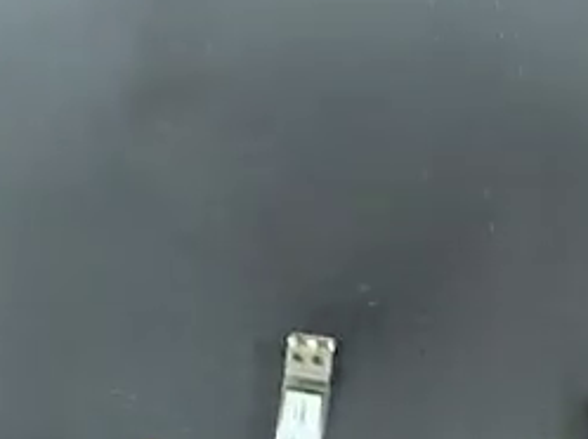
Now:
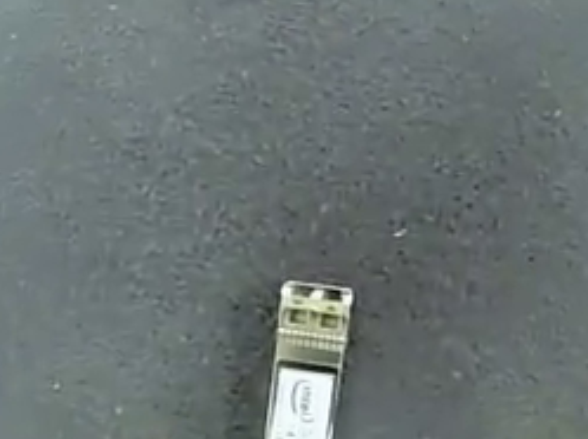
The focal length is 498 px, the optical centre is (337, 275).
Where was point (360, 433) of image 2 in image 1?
[340, 438]
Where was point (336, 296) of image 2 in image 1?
[324, 344]
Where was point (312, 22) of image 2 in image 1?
[308, 124]
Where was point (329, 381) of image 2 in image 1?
[318, 400]
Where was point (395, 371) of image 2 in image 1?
[366, 393]
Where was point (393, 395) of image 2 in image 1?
[364, 410]
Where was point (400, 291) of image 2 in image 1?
[370, 334]
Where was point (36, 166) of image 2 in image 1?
[97, 231]
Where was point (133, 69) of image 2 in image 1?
[172, 159]
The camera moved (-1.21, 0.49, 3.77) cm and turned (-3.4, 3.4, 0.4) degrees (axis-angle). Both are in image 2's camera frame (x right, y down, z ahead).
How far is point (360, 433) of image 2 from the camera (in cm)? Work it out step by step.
Same point in image 1: (340, 438)
Lens distortion: too large to triangulate
Depth by eye ≈ 10.3 cm
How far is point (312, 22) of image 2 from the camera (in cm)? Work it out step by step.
Same point in image 1: (308, 124)
Lens distortion: too large to triangulate
Depth by eye ≈ 10.8 cm
